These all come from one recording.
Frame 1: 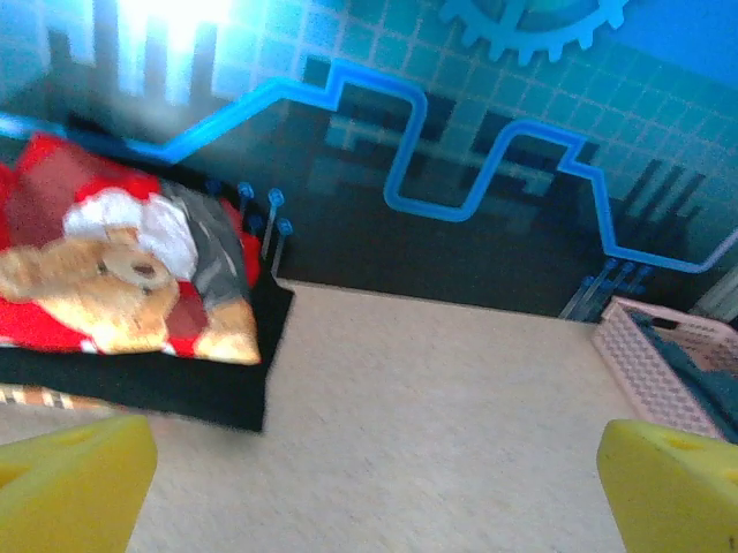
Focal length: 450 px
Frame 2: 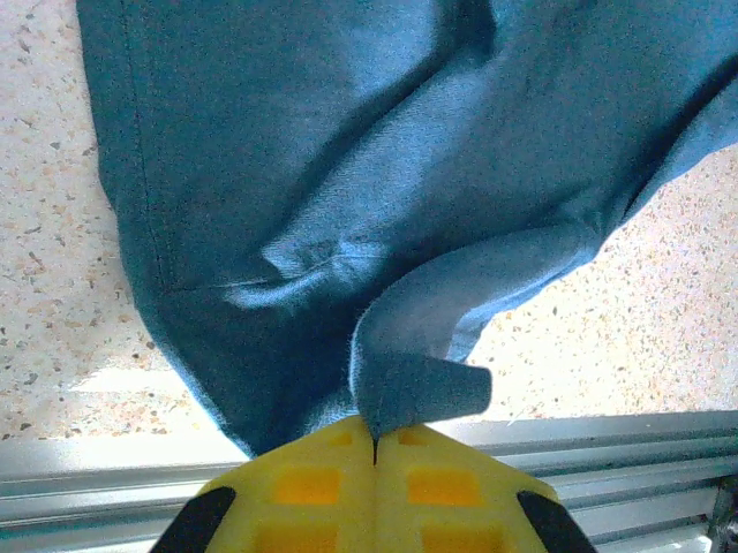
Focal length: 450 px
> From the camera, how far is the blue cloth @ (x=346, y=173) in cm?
17.5 centimeters.
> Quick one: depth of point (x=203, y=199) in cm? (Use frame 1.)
47.3 centimeters.
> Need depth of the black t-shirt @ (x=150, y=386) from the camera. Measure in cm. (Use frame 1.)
36.4 centimeters.
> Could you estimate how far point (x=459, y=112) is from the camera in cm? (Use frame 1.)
52.0 centimeters.
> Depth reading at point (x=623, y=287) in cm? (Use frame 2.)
26.6 centimeters.
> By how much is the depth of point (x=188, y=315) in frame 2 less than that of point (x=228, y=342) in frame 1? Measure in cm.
23.0 centimeters.
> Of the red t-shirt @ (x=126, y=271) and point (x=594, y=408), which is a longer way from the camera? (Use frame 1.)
Point (x=594, y=408).
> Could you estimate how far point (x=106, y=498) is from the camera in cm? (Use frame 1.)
7.9 centimeters.
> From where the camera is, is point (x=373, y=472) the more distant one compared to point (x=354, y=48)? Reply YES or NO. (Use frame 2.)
NO.
